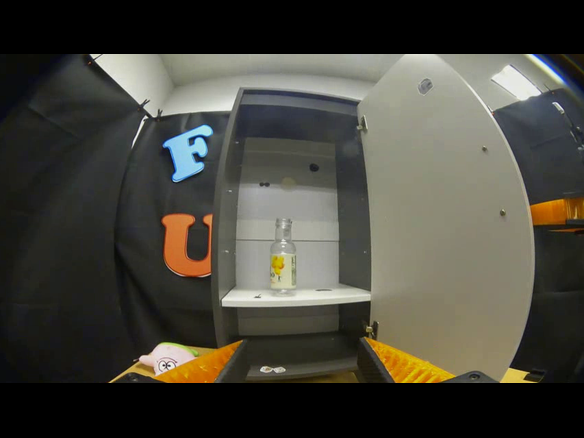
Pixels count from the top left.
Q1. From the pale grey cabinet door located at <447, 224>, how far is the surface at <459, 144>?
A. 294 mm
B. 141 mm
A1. B

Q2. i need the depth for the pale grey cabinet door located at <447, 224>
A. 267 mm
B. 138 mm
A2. A

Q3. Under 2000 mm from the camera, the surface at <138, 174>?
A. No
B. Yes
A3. B

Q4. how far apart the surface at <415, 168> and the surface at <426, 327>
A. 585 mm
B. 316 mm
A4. B

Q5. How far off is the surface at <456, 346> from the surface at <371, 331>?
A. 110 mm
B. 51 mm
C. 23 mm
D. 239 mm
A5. D

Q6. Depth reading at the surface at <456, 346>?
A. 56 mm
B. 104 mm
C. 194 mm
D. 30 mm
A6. C

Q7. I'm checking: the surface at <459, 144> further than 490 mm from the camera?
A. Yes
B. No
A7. B

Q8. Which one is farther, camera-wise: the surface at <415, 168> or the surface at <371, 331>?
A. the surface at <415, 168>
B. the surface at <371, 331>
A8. B

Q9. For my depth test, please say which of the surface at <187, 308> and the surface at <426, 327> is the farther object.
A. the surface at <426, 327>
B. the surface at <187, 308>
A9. B

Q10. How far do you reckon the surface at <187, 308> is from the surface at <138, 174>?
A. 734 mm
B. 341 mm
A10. A

